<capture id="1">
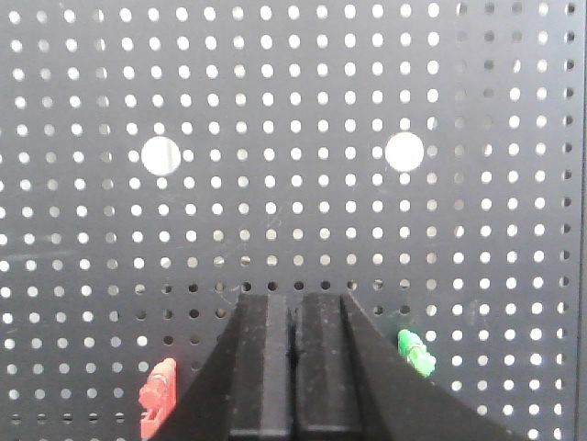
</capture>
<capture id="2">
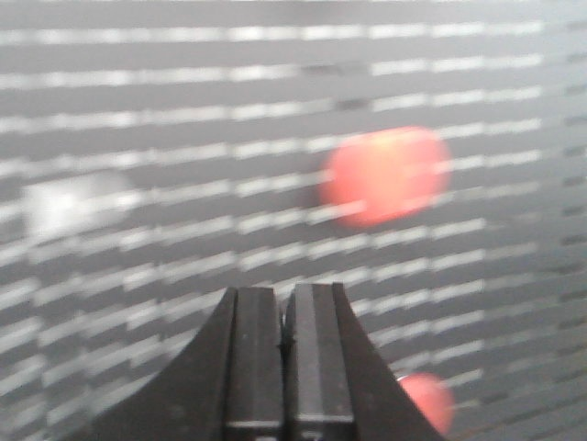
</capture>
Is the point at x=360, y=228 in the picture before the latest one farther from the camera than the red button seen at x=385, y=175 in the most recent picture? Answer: yes
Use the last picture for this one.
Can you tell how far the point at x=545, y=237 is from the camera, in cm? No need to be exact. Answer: 24
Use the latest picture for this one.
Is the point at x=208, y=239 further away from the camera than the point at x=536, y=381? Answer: no
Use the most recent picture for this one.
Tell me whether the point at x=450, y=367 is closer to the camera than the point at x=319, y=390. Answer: no
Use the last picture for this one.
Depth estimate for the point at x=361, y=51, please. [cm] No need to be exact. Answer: 20
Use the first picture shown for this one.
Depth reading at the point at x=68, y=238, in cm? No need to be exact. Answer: 27
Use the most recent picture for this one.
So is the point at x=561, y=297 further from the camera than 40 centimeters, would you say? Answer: no
